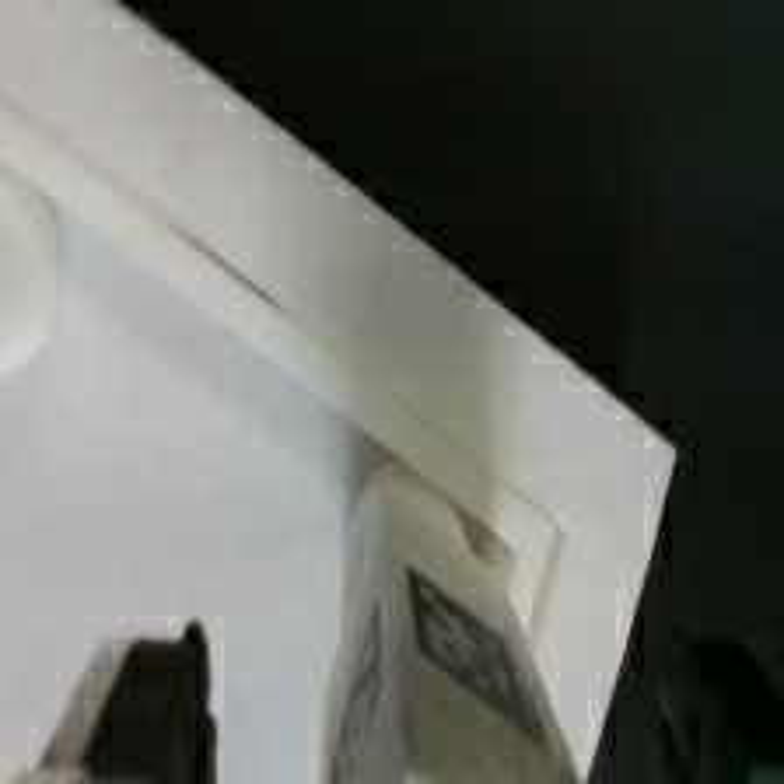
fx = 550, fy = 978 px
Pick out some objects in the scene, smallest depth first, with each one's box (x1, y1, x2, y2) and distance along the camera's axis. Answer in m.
white tray: [0, 0, 676, 780]; 0.121 m
white round object: [0, 168, 60, 374]; 0.128 m

